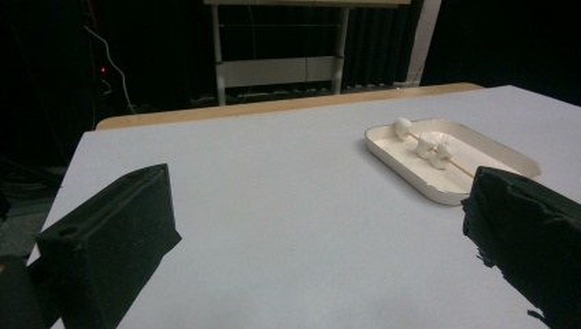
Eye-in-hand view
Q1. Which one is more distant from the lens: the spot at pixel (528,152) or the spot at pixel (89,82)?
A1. the spot at pixel (89,82)

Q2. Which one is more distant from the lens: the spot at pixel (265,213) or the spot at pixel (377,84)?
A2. the spot at pixel (377,84)

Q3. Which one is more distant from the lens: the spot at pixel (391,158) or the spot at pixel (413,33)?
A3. the spot at pixel (413,33)

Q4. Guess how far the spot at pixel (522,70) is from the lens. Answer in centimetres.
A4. 96.6 cm

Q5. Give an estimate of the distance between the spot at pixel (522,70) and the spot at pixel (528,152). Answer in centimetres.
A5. 79.7 cm

